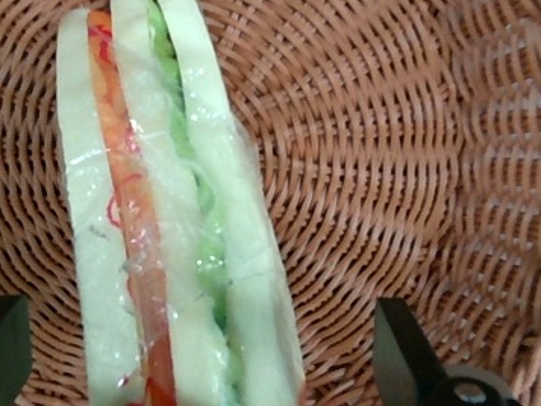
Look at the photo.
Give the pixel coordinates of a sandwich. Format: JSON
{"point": [179, 249]}

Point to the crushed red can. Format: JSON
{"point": null}

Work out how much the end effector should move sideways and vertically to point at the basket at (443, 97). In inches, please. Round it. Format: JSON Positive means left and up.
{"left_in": -3, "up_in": 2}

